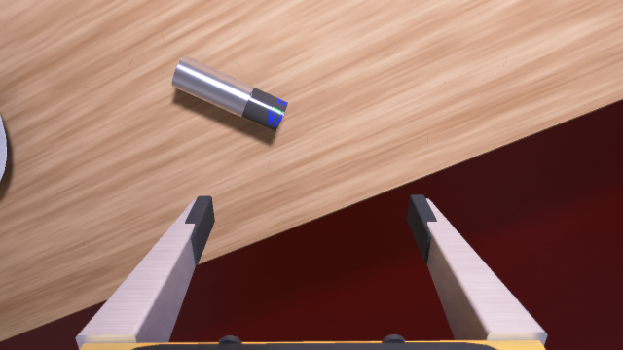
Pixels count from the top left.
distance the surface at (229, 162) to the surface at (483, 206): 1069 millimeters
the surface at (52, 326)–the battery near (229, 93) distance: 1609 millimeters
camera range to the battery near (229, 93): 246 millimeters
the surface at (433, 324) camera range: 1402 millimeters
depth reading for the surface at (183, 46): 254 millimeters
